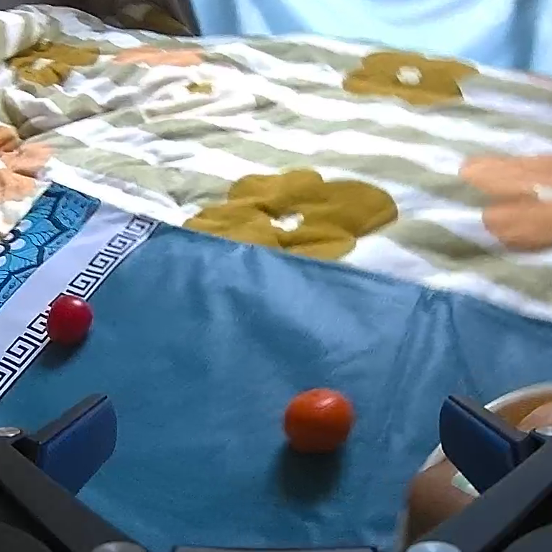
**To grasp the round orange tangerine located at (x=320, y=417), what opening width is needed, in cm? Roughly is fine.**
I'd estimate 4 cm.

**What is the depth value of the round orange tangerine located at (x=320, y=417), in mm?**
268 mm.

